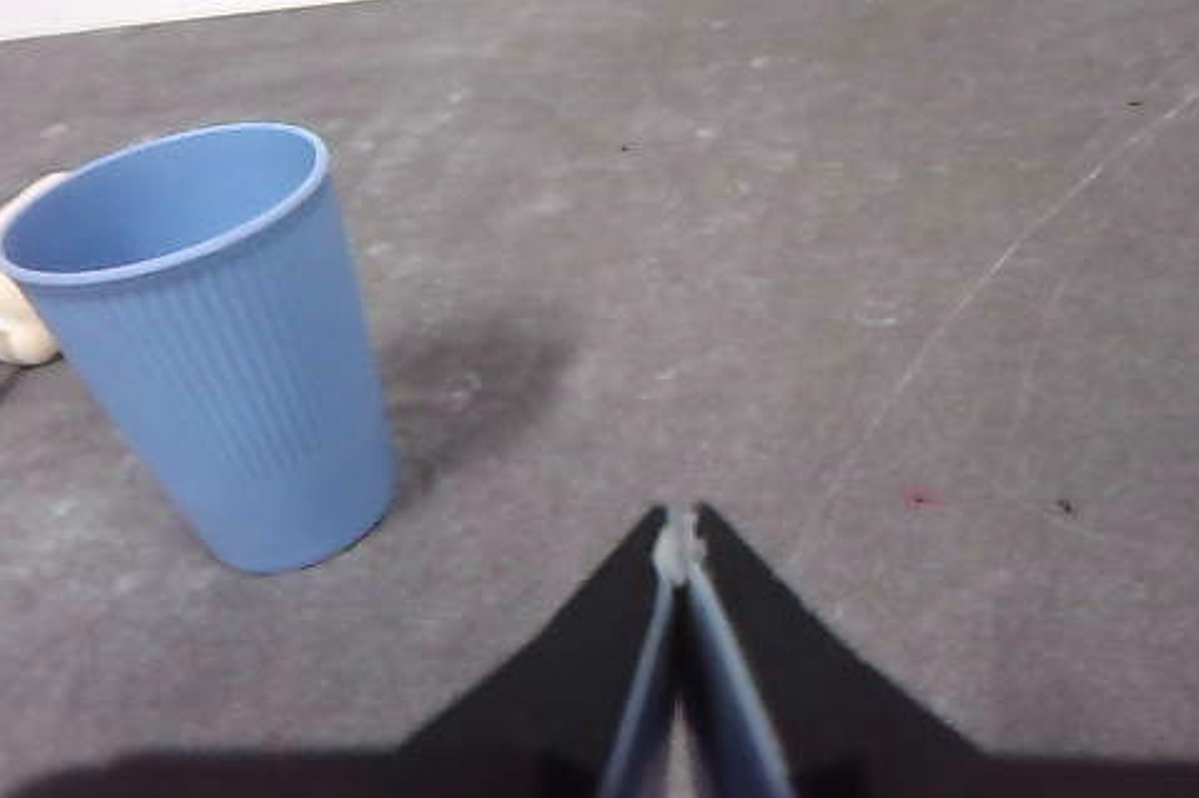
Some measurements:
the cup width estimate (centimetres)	7.0
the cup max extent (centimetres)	12.4
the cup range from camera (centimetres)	27.0
